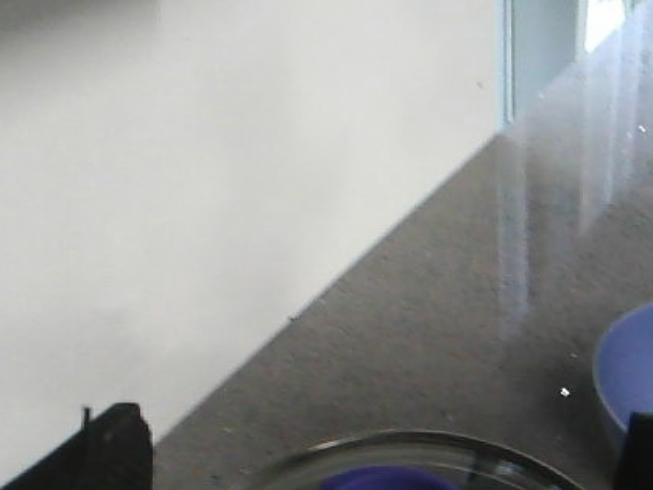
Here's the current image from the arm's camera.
Okay, the point at (462, 223) versus the point at (443, 412): which one's closer to the camera?
[A] the point at (462, 223) [B] the point at (443, 412)
Answer: B
Please determine how far apart the point at (130, 41) and the point at (586, 400) are.
[A] 340 mm [B] 660 mm
Answer: A
the camera and the point at (480, 47) more than 1100 mm apart?
[A] Yes [B] No
Answer: B
Depth estimate for the point at (156, 127), please.
[A] 436 mm [B] 236 mm
Answer: A
Estimate the real-world distance between the point at (443, 412) and the point at (462, 223).
[A] 338 mm [B] 92 mm [C] 219 mm [D] 142 mm
Answer: C
depth from camera for the point at (265, 378)
[A] 250 mm [B] 119 mm [C] 527 mm
Answer: C
the depth at the point at (586, 400)?
[A] 137 mm [B] 474 mm [C] 881 mm [D] 255 mm
Answer: B
